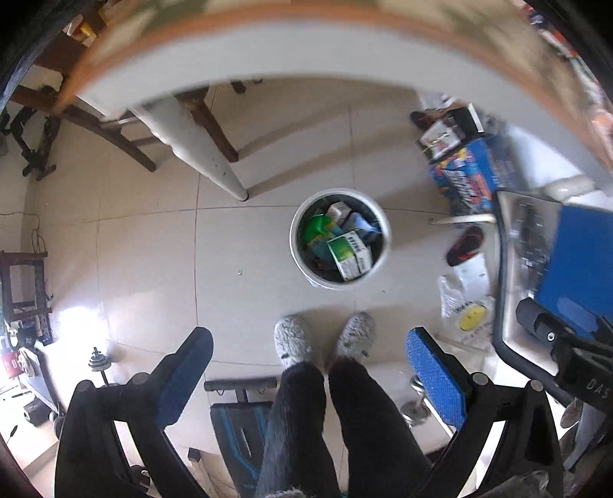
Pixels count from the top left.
- Could you check if the spot at (346, 453) is closer to the camera than 600 millimeters?
- No.
- Distance of the spot at (239, 126) from the lens?
- 821 millimeters.
- Quick sanity check: the spot at (125, 299) more than 300 millimeters out from the camera?
- Yes.
